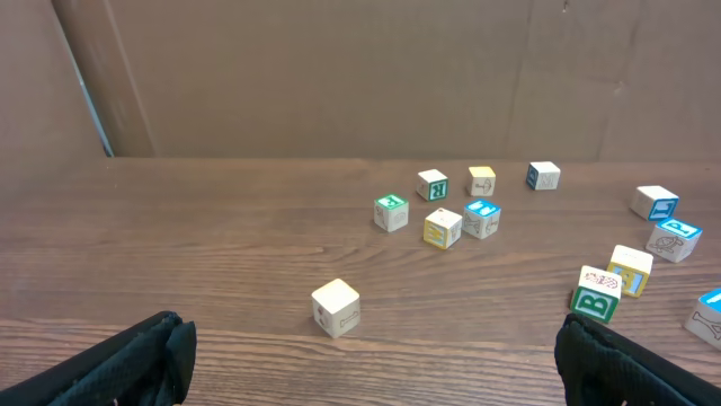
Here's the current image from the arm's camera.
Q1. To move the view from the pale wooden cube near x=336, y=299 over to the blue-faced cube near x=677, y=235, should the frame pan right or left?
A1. Right

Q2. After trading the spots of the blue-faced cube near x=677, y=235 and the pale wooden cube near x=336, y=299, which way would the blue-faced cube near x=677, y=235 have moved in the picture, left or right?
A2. Left

